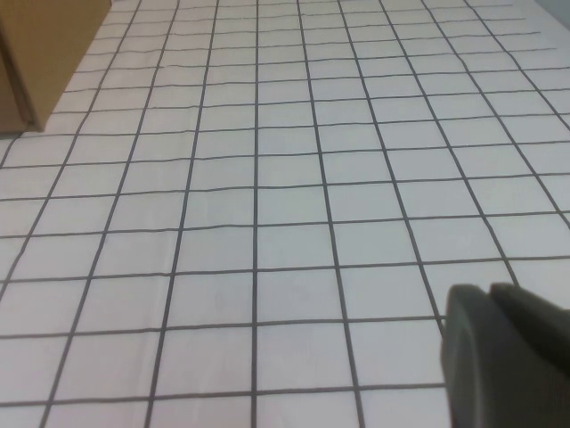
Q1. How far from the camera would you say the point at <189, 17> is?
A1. Somewhere near 623 mm.

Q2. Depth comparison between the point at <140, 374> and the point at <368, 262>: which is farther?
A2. That would be the point at <368, 262>.

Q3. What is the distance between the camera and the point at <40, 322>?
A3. The camera is 293 mm from the point at <40, 322>.

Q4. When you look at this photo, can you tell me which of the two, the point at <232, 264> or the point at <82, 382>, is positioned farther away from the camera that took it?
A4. The point at <232, 264>, it's more distant.

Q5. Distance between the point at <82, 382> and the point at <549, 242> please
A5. Around 277 mm, point to point.

